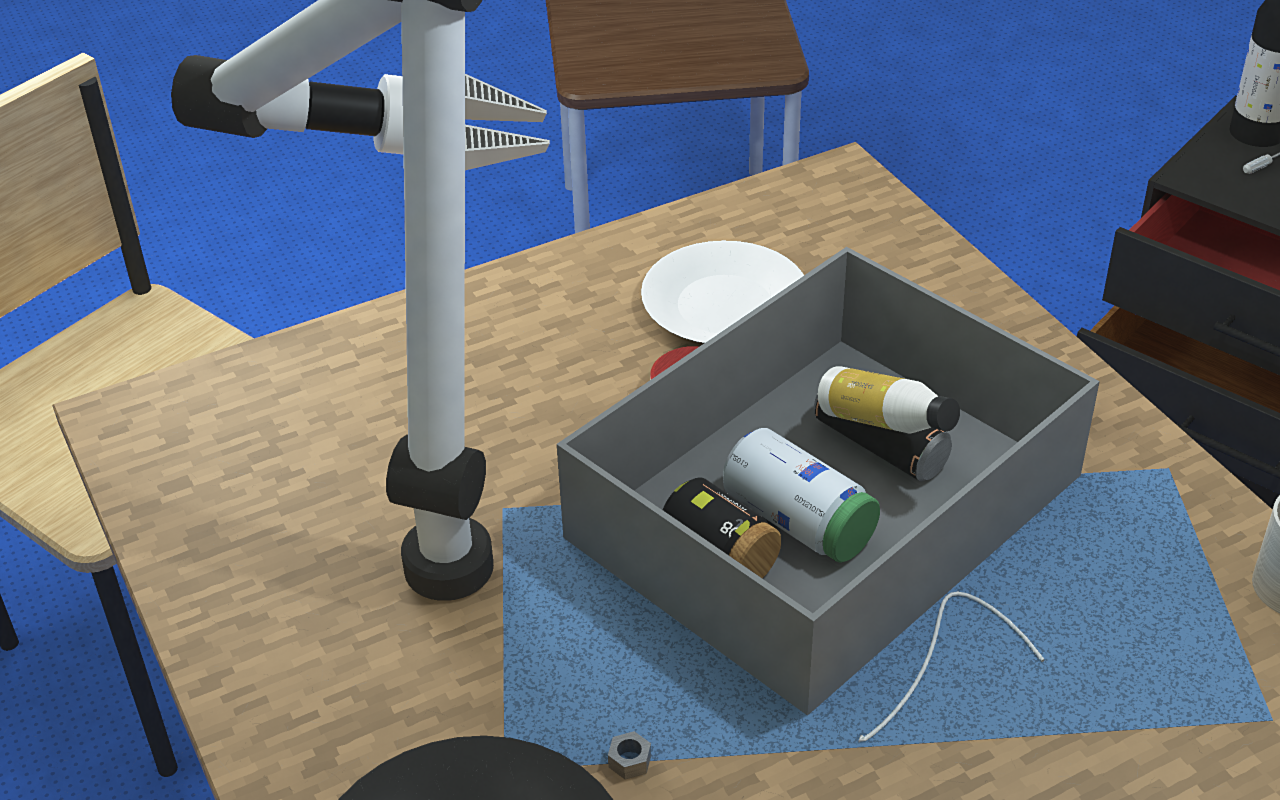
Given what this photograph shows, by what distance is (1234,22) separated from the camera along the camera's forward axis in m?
4.04

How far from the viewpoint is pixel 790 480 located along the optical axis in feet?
5.23

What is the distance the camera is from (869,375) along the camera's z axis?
163.7cm

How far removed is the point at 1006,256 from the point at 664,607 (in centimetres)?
201.1

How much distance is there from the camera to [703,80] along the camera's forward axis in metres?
3.04

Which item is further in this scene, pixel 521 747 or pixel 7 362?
pixel 7 362

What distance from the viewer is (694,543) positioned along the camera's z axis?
1.48 meters

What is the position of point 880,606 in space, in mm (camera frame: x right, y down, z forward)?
(203, 174, 1489)

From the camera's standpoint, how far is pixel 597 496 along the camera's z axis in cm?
155.9

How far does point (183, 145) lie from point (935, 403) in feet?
8.44

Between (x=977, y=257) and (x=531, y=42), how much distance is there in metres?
2.28

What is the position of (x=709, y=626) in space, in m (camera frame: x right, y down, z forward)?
(0.060, 0.197, 1.530)

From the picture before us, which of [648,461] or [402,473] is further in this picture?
[648,461]

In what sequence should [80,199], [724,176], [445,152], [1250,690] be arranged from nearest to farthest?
[445,152] < [1250,690] < [80,199] < [724,176]

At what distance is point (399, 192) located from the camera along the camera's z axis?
142.15 inches

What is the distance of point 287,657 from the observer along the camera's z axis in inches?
60.85

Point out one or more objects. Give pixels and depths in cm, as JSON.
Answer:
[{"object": "jar", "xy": [726, 524], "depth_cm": 156.0}]

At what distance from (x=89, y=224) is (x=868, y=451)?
1.31 metres
